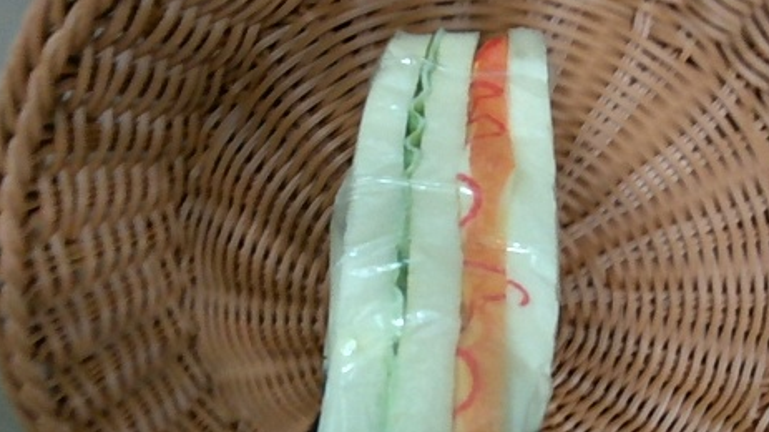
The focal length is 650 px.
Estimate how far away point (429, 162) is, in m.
0.156
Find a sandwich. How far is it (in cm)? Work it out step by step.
Location: (440, 329)
Edge pixels: (327, 320), (556, 338)
Apparent size = sqrt((556 - 327)**2 + (338 - 320)**2) = 230 px
True size ~ 4.9 cm
Distance = focal length * true size / apparent size = 650 * 4.9 / 230 = 13.8 cm
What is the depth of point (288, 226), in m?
0.219
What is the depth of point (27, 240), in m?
0.184
